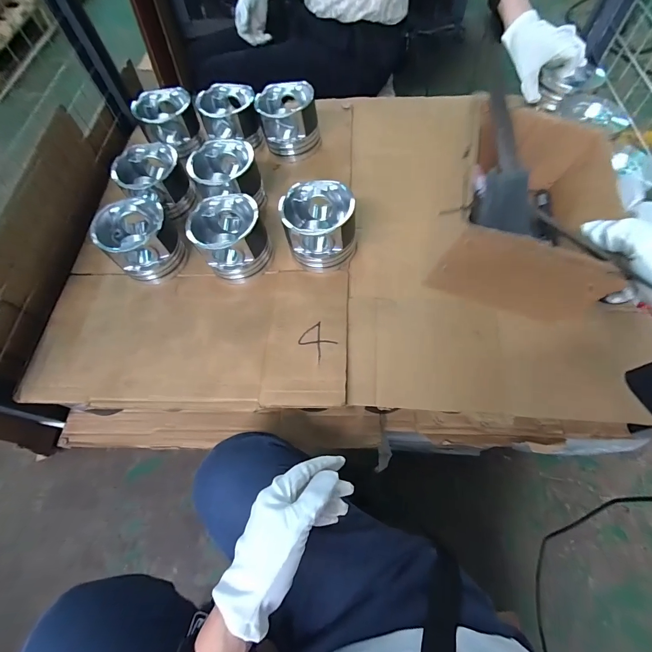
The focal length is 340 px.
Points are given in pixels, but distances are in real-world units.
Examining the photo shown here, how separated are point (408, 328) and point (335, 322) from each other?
111 millimetres

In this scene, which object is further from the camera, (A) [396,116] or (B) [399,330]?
(A) [396,116]

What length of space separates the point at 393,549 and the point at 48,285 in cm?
70.3

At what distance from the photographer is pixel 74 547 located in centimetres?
73.9

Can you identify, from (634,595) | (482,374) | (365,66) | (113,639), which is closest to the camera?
(113,639)

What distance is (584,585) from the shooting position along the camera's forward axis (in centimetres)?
67.7

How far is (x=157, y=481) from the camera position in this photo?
2.625 feet

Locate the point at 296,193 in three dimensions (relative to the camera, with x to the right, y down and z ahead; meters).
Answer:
(-0.046, -0.210, 0.540)

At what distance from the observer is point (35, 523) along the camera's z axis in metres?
0.775

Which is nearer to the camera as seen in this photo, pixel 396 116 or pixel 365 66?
pixel 396 116

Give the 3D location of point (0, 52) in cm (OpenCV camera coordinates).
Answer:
(-159.6, -134.4, 167.0)

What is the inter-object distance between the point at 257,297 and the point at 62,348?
32.3 centimetres

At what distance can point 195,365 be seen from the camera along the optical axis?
516 millimetres

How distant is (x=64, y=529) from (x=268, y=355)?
0.691 m

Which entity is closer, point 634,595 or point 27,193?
point 27,193

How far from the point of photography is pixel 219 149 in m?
0.615

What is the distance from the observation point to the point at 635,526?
71.4 cm

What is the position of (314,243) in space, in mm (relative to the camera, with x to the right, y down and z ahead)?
(-17, -128, 531)

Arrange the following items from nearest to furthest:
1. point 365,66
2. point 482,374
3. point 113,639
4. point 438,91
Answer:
point 113,639 < point 482,374 < point 365,66 < point 438,91

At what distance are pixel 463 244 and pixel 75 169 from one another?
2.497 ft

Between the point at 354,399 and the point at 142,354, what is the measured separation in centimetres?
33.4

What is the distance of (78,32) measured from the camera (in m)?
0.650

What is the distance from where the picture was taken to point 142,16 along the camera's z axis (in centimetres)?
114.8
